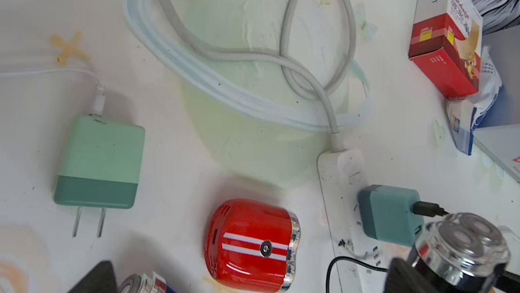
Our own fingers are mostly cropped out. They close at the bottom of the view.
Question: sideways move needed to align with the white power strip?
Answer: 83mm to the right

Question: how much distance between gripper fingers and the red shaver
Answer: around 125mm

